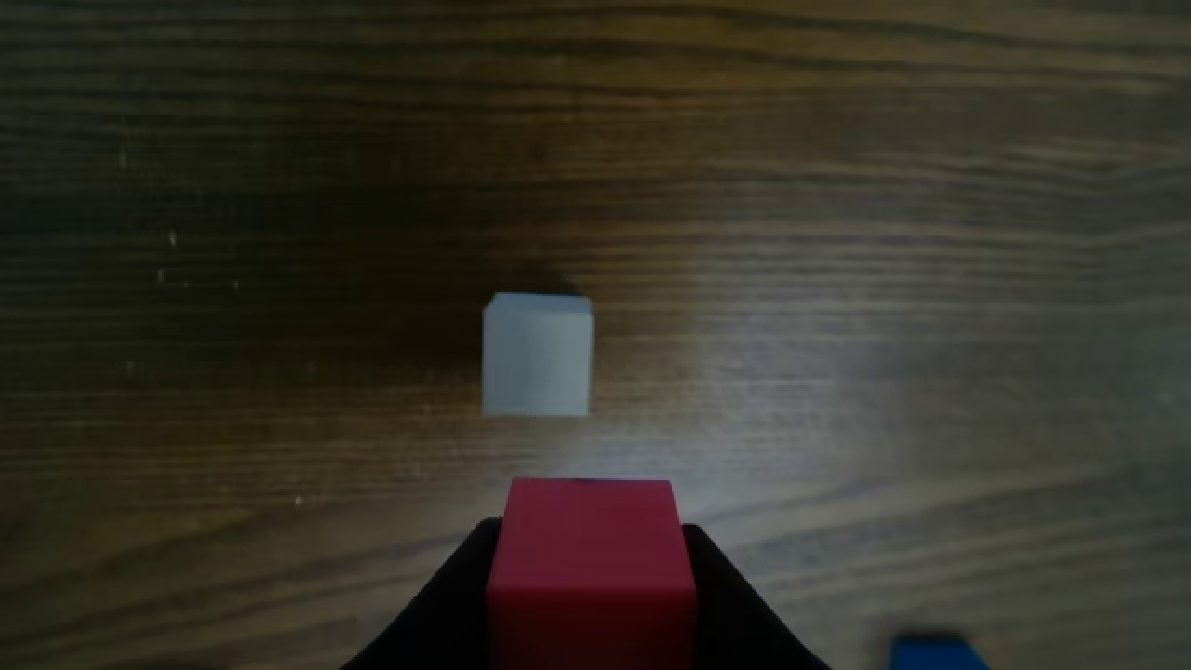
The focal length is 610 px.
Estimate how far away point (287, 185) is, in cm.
16.0
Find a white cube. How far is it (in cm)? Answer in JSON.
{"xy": [535, 324], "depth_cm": 13.9}
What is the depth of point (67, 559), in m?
0.18
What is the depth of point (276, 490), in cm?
17.7
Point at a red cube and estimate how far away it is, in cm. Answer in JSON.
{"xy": [588, 579], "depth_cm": 7.5}
